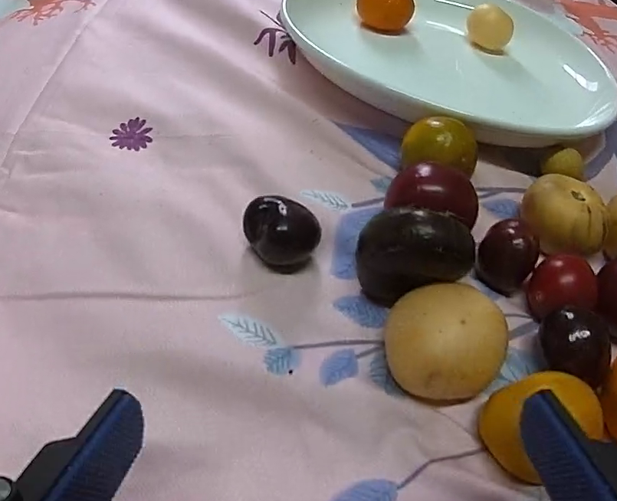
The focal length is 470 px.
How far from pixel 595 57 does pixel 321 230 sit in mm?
293

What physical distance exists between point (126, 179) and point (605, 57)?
0.459m

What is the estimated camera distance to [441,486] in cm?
13.4

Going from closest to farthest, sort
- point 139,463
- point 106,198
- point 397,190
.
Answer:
point 139,463, point 397,190, point 106,198

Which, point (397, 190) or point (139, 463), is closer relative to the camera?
point (139, 463)

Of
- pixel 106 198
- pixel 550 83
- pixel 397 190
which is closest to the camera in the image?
pixel 397 190

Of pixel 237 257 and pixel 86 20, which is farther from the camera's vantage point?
pixel 86 20

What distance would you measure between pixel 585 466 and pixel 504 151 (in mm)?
220

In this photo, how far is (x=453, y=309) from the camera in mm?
155

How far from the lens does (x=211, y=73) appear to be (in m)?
0.290

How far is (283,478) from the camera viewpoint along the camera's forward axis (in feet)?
0.450

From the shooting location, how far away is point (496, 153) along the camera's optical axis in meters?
0.256

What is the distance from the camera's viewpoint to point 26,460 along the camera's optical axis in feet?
0.417

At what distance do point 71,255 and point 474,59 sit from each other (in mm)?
309

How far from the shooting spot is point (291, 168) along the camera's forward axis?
0.235 m

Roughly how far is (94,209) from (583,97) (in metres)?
0.339

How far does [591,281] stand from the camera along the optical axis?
6.82 inches

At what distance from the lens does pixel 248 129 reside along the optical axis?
0.836ft

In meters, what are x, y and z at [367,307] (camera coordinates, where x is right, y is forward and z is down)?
(0.023, 0.185, 0.023)

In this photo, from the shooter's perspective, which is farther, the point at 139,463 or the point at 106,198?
the point at 106,198

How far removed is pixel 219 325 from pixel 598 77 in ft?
1.092

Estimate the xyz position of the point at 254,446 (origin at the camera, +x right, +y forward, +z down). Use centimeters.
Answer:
(-1.8, 14.4, 6.4)

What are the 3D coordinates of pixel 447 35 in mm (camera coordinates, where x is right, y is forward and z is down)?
(115, 353, -181)
